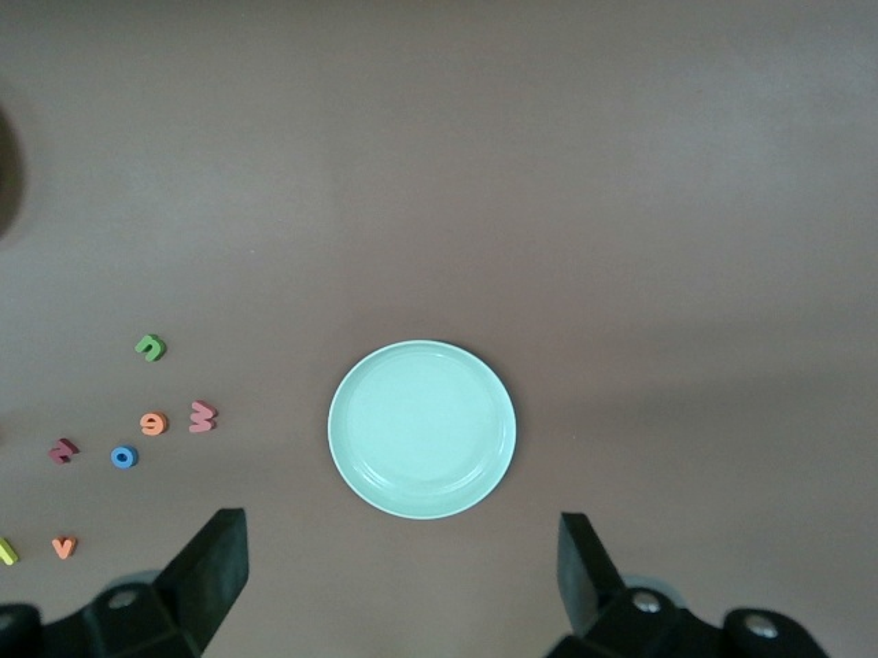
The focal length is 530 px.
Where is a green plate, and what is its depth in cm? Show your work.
Pixel: (421, 429)
Endpoints: (328, 430), (516, 430)
Apparent span = 516 − 328 = 188 px
Physical span ≈ 19.9 cm
Distance from the camera = focal length × physical span / apparent span = 530 × 19.9 / 188 = 56.1 cm
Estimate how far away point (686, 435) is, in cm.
57.4
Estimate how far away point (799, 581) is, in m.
0.596
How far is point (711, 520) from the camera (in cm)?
58.8
